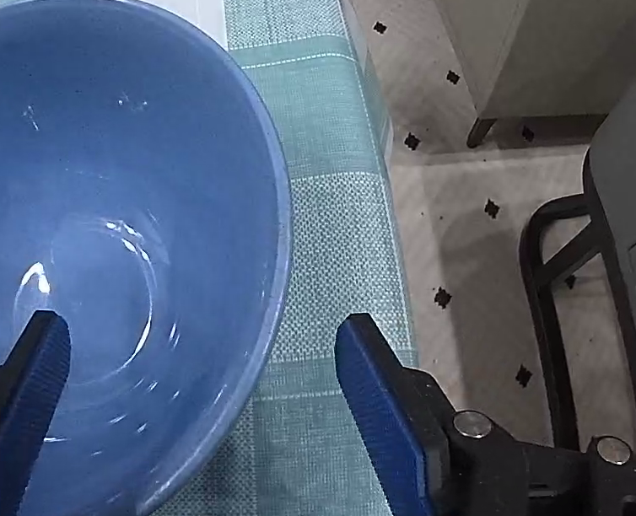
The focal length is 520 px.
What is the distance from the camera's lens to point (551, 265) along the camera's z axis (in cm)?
58.3

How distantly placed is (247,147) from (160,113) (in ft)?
0.14

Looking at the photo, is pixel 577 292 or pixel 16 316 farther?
pixel 577 292

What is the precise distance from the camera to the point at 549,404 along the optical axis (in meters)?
0.59

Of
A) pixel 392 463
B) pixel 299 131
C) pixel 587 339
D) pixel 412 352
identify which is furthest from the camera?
pixel 587 339

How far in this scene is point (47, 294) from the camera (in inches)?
6.67

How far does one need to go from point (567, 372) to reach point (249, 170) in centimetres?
60.7

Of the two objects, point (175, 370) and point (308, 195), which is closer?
point (175, 370)

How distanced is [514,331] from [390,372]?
59.3cm

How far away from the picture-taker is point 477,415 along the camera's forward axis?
8.4 cm

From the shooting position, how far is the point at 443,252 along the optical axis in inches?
26.14

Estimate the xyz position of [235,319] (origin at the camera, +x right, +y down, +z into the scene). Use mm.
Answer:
(-19, 15, 120)

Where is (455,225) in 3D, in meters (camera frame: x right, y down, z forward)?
(0.185, -0.039, 0.677)

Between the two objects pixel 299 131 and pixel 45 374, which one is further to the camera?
pixel 299 131

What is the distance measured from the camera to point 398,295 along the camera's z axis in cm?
19.3

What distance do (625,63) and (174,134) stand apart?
1.859ft

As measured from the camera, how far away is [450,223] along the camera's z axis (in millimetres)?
677

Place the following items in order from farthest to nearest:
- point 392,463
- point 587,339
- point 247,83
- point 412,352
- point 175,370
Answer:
point 587,339 → point 412,352 → point 175,370 → point 247,83 → point 392,463

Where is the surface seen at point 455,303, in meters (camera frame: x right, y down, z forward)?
(0.177, 0.060, 0.642)

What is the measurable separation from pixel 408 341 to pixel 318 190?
0.223 feet

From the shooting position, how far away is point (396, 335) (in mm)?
186

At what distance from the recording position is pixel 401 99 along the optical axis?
0.74m

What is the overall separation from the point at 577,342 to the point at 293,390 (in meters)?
0.57
